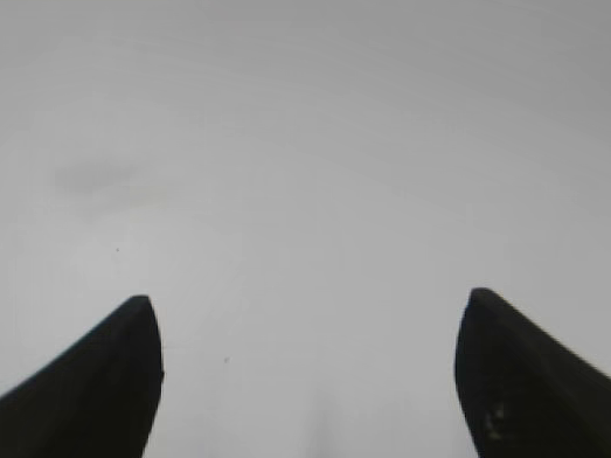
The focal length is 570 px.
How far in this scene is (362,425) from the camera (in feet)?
0.86

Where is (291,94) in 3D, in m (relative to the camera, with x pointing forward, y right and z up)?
(0.302, -0.007, 0.071)

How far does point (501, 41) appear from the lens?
31.8 cm

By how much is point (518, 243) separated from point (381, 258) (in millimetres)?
71

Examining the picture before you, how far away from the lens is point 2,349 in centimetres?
26.0

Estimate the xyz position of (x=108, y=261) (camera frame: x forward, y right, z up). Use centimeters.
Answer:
(27.3, -9.3, -1.5)

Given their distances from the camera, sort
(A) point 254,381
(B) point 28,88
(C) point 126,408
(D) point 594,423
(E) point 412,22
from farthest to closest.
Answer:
(E) point 412,22, (B) point 28,88, (A) point 254,381, (C) point 126,408, (D) point 594,423

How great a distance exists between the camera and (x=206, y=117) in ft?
0.97

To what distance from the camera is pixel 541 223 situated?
0.960 ft

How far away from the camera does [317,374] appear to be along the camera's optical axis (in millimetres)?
266

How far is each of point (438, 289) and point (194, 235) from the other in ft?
0.40

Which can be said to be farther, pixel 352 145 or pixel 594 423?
pixel 352 145

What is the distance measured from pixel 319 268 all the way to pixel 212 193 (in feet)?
0.21

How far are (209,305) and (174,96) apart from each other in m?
0.11

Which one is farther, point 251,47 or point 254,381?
point 251,47

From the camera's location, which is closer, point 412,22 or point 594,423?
point 594,423

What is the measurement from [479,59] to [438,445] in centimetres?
20.3

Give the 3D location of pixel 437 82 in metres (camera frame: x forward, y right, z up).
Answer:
(0.309, 0.072, 0.080)

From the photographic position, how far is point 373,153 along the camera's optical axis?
29.7 centimetres

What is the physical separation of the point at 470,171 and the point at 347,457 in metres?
0.15

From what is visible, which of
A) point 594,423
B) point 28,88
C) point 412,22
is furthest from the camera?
point 412,22

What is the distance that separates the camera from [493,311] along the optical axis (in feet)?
0.35

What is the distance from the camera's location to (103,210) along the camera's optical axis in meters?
0.28
